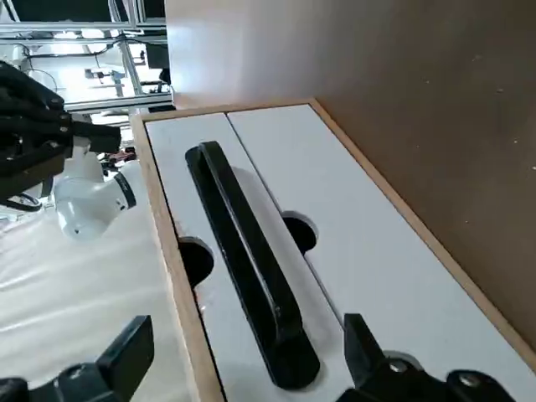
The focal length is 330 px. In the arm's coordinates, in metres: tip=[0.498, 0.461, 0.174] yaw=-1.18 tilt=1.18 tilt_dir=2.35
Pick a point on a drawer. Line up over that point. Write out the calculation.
Drawer: pixel (201, 167)
Going straight down, the gripper lands at: (492, 231)
Offset right in the image ~ -0.142 m
Offset up in the image ~ 0.024 m
Image right, in the arm's axes = (cos(yaw), sin(yaw)) = (cos(-1.18), sin(-1.18)) = (0.381, -0.925)
Image up, in the arm's axes = (-sin(yaw), cos(yaw)) = (0.925, 0.381)
Move = offset right * image right + offset up * image up = -0.142 * (0.381, -0.925) + 0.024 * (0.925, 0.381) = (-0.032, 0.140) m
New position = tip + move = (0.498, 0.461) + (-0.032, 0.140) = (0.466, 0.601) m
Distance to move = sqrt((-0.032)**2 + 0.140**2) = 0.144 m
Lined up to begin with (within 0.02 m)? 0.144 >= 0.02, so no
